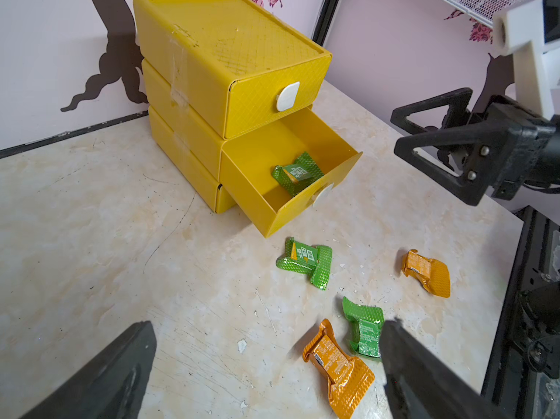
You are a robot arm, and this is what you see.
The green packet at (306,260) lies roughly two hundred ninety-five millimetres from the fingertips.
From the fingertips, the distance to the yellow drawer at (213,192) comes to two hundred ninety-one millimetres.
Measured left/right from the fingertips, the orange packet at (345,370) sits one hundred four millimetres right.
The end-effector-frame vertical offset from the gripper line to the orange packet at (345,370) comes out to two hundred twenty-nine millimetres down.
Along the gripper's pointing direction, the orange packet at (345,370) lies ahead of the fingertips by one hundred nineteen millimetres.
